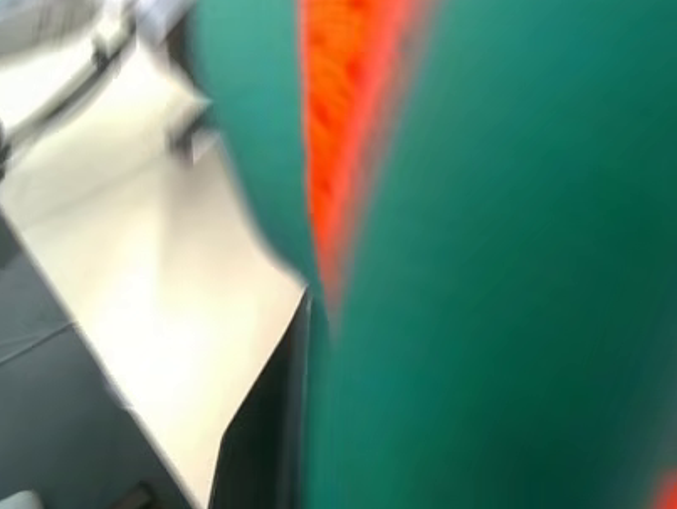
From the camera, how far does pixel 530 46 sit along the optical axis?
6.0 centimetres

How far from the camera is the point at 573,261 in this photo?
0.06m

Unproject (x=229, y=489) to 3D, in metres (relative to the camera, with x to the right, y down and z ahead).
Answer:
(-0.011, 0.023, 0.064)

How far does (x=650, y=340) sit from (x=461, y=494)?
0.02m

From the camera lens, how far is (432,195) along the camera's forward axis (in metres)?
0.07

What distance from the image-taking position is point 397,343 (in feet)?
0.21

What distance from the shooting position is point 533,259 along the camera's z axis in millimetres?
61

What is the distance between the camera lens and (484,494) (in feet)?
0.20

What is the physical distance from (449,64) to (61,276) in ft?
1.07

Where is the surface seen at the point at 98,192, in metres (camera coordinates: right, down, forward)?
(-0.141, -0.037, 0.386)

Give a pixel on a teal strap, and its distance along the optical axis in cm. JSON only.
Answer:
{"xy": [523, 257], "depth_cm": 6.1}

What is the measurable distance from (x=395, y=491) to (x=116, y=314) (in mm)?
281

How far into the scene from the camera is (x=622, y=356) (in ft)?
0.20

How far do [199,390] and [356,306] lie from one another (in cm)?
22.1

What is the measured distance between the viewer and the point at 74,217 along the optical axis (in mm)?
377
